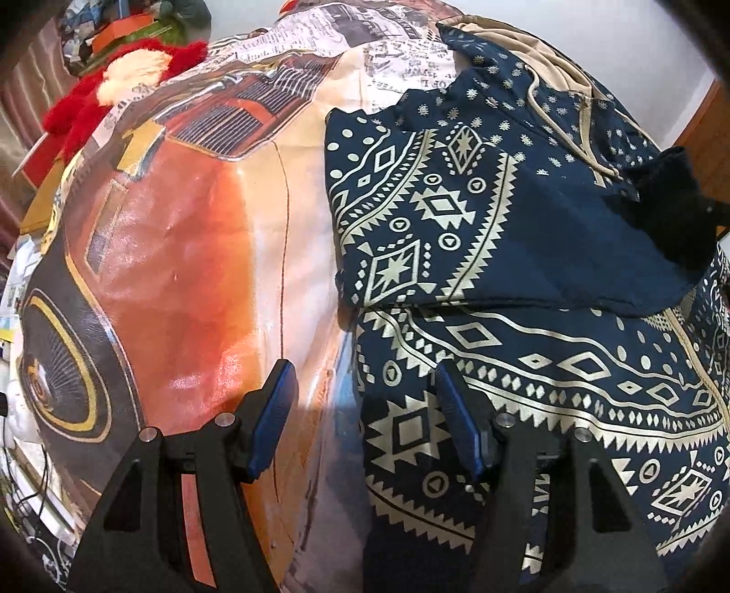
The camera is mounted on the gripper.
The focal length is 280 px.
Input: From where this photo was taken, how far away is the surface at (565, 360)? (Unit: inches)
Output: 3.8
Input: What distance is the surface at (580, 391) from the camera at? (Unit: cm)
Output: 8.6
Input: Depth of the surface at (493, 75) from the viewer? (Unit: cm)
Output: 18.3
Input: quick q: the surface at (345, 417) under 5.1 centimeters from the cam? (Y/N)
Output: N
